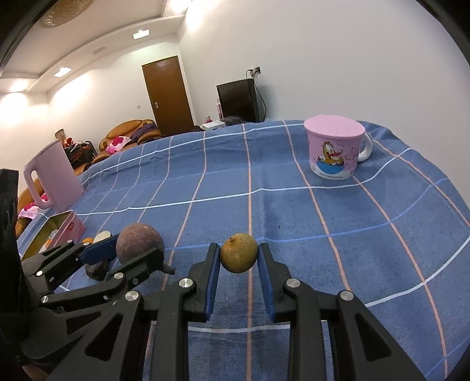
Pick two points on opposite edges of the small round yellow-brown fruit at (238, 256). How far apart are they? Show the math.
True size ≈ 2.6 cm
Edge pixels: (238, 233), (238, 273)
Size in the image = 273 - 233 = 40 px
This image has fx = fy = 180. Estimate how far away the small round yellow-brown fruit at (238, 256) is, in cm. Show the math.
Distance from the camera = focal length × true size / size in the image = 180 × 2.6 / 40 = 11.7 cm
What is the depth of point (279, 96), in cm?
127.0
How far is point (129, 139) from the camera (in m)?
2.887
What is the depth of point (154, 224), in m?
0.244
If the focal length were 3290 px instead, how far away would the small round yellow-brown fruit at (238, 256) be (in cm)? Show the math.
Distance from the camera = focal length × true size / size in the image = 3290 × 2.6 / 40 = 213.8 cm
